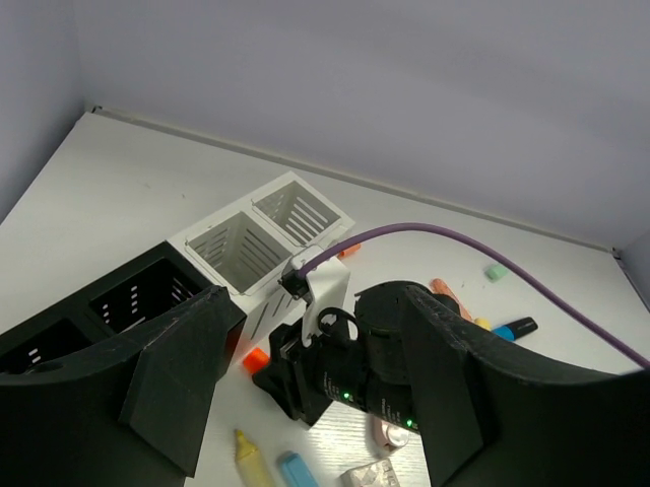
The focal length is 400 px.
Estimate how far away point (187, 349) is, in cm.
10.6
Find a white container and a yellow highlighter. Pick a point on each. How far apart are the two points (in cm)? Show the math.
White container: at (240, 248), depth ≈ 45.5 cm
Yellow highlighter: at (251, 466), depth ≈ 37.5 cm
Gap in the image plane ≈ 21.0 cm
Depth gap = 45.5 - 37.5 = 8.0 cm
Distance = √(gap in the image plane² + depth gap²) = √(21.0² + 8.0²) = 22.5 cm
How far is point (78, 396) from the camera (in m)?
0.061
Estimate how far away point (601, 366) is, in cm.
64.5
